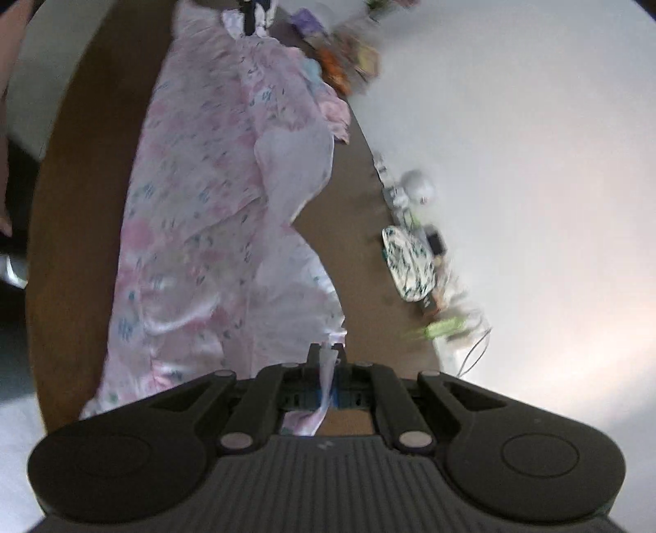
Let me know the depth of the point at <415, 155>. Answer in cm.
Approximately 84.1 centimeters

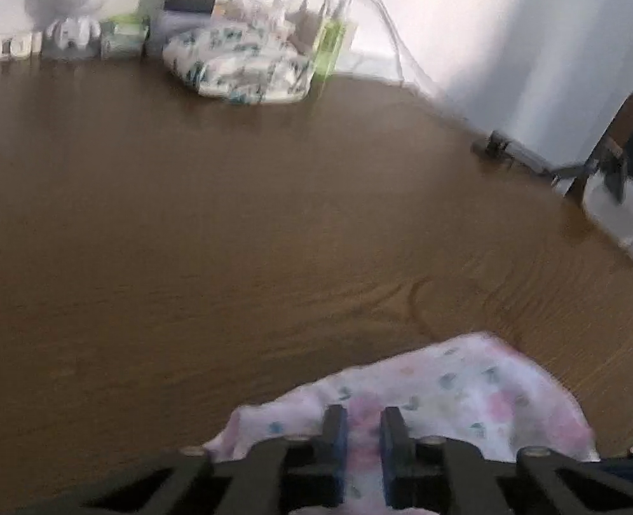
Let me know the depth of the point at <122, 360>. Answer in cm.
Approximately 19.3 centimeters

